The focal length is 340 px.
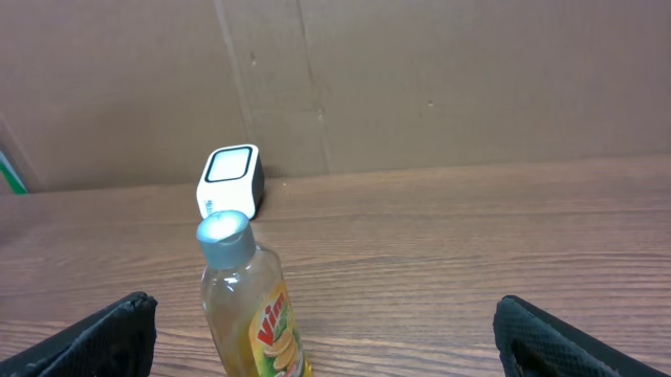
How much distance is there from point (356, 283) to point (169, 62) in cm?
53.4

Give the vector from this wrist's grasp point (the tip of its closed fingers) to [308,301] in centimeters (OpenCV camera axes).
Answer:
(-2.5, 8.6, 26.6)

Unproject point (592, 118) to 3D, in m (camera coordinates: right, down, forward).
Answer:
(0.409, -0.108, 0.529)

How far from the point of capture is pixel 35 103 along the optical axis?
0.737 m

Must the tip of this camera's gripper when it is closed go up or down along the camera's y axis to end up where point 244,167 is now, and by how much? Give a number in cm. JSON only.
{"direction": "up", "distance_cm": 6.7}

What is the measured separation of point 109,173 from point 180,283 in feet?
1.705

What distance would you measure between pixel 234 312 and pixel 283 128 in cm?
46.9

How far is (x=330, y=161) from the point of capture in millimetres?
652

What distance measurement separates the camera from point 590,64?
0.495 metres

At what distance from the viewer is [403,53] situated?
0.539m

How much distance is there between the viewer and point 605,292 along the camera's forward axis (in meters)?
0.311

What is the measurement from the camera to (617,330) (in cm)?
27.6

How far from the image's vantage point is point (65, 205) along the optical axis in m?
0.729

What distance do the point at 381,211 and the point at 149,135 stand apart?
52.4cm

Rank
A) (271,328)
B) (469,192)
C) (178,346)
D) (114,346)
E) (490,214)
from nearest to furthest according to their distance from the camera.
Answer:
(114,346), (271,328), (178,346), (490,214), (469,192)

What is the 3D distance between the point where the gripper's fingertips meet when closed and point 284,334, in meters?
0.157

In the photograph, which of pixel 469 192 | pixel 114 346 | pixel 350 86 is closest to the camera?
pixel 114 346

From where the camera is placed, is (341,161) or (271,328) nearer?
(271,328)

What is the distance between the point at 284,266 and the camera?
1.377ft

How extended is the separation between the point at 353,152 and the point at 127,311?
566mm

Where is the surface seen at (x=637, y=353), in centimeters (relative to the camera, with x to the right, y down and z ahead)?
(23.3, 12.7, 25.7)

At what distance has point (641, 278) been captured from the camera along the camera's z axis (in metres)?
0.320

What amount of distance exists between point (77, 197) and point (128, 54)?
1.187 ft

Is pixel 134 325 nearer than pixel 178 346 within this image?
Yes

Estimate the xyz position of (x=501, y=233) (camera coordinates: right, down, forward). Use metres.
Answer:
(0.207, 0.056, 0.414)

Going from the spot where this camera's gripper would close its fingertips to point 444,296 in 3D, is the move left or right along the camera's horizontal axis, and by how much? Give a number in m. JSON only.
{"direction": "right", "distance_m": 0.111}
